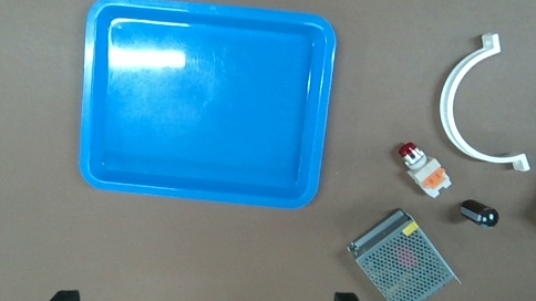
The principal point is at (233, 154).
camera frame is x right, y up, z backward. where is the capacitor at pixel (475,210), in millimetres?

(334, -78, -589)

